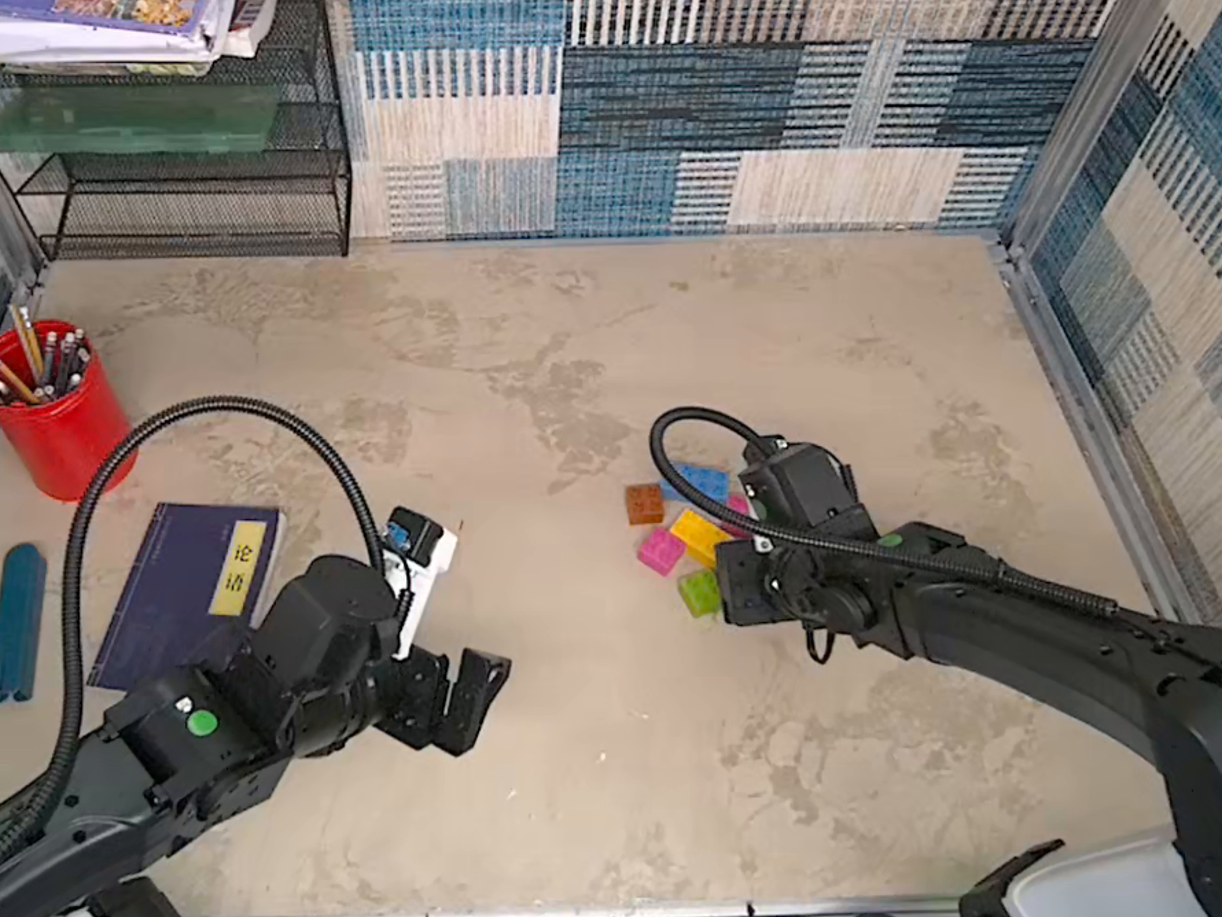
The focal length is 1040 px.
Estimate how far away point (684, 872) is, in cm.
80.8
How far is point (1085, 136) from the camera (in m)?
1.142
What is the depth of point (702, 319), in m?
1.165
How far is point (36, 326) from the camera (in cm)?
96.1
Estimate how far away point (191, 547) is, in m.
0.976
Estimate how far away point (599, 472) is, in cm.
103.7
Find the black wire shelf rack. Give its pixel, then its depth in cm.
(249, 148), 96.2 cm
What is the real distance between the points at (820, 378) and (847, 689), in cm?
35.1
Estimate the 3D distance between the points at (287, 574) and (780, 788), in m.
0.466
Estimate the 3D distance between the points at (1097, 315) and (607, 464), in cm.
57.5
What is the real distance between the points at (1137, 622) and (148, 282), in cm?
101.5
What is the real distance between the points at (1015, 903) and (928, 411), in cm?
53.4
